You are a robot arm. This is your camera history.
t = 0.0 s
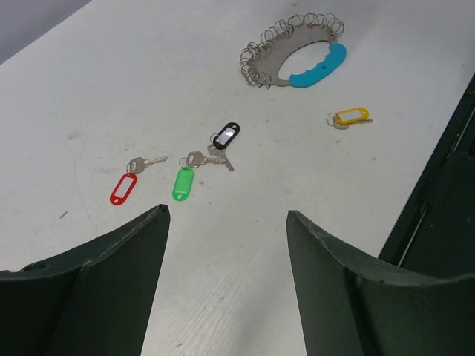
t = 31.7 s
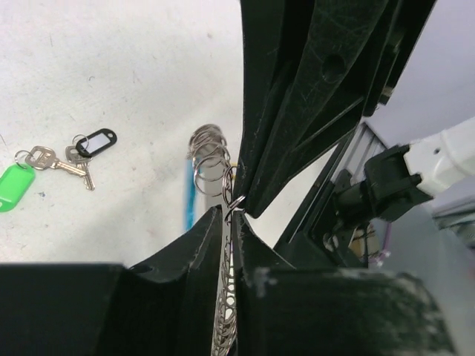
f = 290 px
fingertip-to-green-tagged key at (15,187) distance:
8.8 inches.
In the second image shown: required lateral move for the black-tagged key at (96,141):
Left.
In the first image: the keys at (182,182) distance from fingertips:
9.4 inches.
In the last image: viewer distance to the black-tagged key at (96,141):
12.6 inches.
